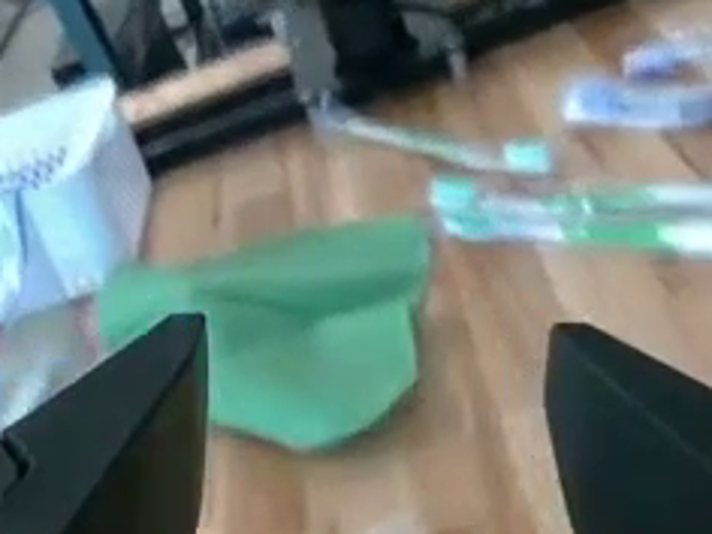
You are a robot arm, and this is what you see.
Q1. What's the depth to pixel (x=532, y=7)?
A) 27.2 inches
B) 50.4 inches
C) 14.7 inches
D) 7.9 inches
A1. A

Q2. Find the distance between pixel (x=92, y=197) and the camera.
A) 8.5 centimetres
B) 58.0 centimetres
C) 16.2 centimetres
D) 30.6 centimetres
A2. B

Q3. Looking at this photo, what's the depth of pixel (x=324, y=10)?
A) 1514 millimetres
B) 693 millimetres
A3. B

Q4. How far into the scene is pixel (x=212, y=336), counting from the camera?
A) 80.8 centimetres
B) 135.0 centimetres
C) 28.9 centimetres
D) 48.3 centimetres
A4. D

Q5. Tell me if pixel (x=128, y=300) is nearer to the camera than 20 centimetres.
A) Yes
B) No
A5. B

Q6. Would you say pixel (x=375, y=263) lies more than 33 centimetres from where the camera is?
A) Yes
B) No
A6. A

